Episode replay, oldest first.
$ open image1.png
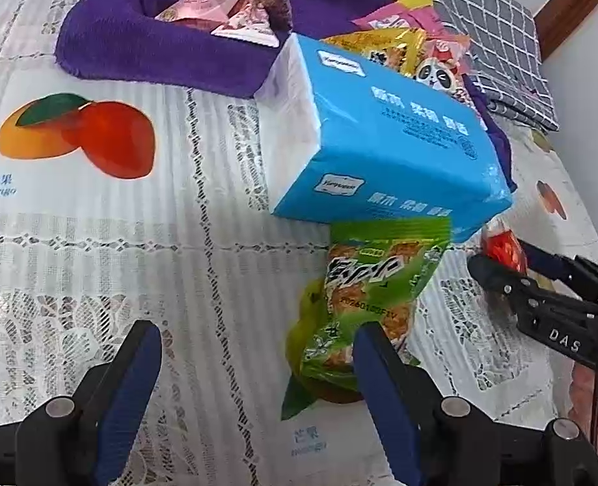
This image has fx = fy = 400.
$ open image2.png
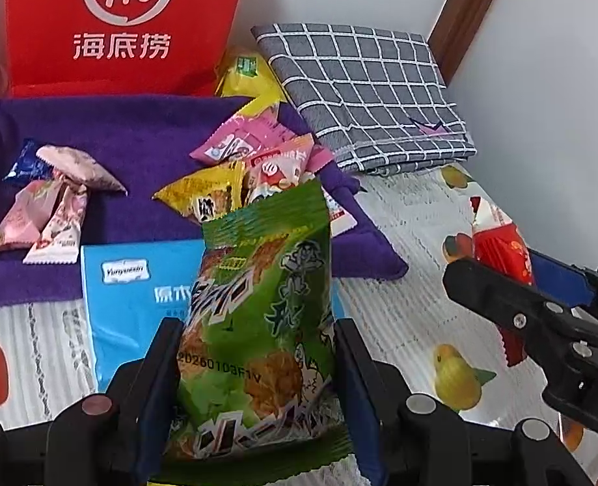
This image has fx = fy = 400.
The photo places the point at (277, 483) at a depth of 213 millimetres.
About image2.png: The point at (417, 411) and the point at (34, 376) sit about 226 millimetres from each other.
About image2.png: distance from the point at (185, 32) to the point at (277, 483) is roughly 383 millimetres
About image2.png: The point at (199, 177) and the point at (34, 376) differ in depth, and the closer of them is the point at (34, 376).
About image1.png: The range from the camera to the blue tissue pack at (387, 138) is 183 millimetres.
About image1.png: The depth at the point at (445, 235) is 151 millimetres.
